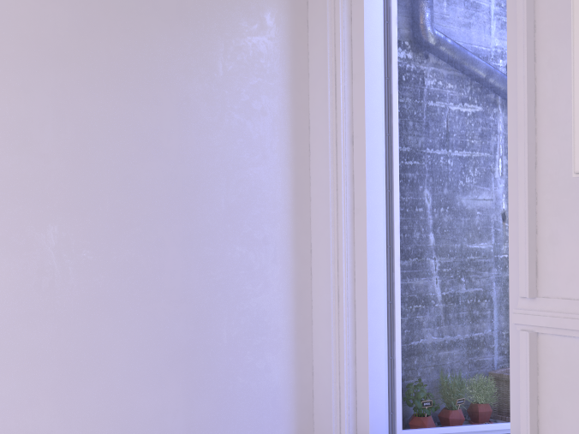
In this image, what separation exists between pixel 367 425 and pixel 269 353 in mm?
593

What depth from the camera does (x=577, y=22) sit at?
2.27 metres

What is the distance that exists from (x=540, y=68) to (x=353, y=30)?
117 cm

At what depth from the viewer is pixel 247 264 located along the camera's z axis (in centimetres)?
371

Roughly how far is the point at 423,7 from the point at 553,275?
1687mm

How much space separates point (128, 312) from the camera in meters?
3.33

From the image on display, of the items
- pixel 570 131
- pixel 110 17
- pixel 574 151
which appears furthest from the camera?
pixel 110 17

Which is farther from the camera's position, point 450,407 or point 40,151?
point 450,407

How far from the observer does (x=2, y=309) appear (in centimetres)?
301

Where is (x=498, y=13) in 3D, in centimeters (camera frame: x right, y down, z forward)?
(107, -104, 393)

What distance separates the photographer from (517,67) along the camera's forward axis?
2892 mm

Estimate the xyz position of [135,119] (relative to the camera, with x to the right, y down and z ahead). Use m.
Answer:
(-0.68, -0.43, 3.38)

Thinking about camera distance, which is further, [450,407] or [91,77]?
[450,407]

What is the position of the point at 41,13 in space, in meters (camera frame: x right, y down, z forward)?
(-1.01, -0.83, 3.15)

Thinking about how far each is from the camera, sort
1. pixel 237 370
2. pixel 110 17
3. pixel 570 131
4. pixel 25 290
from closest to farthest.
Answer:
1. pixel 570 131
2. pixel 25 290
3. pixel 110 17
4. pixel 237 370

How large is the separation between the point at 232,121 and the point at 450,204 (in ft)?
3.84

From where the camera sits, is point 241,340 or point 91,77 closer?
point 91,77

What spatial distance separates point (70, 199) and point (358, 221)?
136 centimetres

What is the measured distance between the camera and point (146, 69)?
11.2 ft

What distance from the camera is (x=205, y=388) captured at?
11.6 ft

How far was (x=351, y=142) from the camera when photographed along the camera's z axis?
3743 millimetres

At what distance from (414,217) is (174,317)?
130 centimetres

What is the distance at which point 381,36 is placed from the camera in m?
3.79
